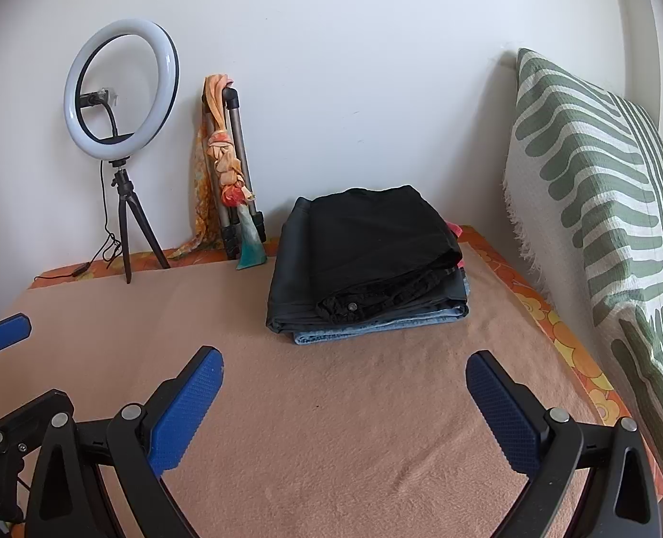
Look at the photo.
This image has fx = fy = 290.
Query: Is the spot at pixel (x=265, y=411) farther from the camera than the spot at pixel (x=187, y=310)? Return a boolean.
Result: False
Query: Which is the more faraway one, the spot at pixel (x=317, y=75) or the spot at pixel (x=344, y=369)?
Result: The spot at pixel (x=317, y=75).
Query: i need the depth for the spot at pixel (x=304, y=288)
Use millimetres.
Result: 338 mm.
